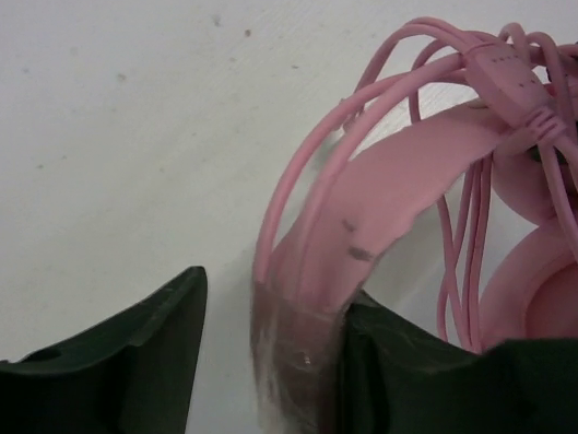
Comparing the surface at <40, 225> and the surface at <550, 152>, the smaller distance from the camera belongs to the surface at <550, 152>.
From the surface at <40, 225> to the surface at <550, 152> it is 34.8 cm.
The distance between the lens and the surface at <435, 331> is 31.9 cm.
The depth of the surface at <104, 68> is 33.9 cm.
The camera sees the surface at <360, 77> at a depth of 32.7 cm.
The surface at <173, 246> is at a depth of 33.0 cm.
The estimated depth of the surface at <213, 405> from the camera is 32.3 cm.
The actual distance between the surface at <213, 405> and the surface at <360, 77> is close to 27.5 cm.
